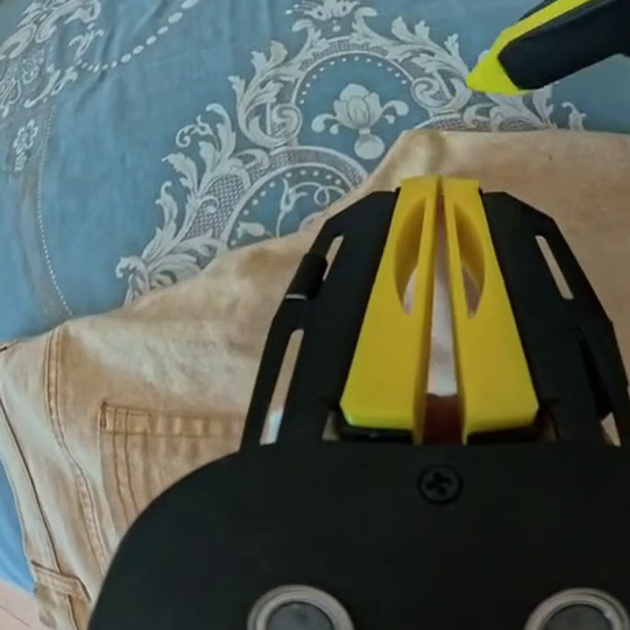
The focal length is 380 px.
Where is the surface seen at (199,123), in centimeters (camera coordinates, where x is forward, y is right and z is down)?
(28.2, -10.0, -14.3)

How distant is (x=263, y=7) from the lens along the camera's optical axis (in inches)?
11.24

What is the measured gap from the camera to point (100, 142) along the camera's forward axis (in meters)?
0.308

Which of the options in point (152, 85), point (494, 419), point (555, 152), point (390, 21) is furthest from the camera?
point (152, 85)

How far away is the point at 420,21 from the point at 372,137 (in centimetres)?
12.4

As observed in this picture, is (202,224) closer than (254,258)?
No

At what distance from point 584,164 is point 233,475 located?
242 millimetres

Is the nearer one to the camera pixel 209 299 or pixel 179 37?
pixel 209 299

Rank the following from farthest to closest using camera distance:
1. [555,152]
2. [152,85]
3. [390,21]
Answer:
[152,85]
[390,21]
[555,152]

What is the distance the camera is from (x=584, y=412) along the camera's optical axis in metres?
0.058

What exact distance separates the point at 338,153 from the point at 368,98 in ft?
0.164

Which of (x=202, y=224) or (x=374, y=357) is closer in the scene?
(x=374, y=357)

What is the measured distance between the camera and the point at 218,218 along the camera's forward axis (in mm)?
265

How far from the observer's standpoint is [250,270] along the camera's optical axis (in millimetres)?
212

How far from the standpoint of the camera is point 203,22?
0.301 metres

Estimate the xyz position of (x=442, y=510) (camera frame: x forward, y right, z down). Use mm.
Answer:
(53, 16, 30)

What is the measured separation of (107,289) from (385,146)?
0.762ft

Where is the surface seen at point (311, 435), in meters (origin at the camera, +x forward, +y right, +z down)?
(0.071, -0.001, 0.022)

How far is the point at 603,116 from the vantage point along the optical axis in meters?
0.198

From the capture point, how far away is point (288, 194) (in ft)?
0.831

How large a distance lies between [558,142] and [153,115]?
0.324 metres

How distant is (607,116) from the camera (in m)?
0.197

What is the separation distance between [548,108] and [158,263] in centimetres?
30.7
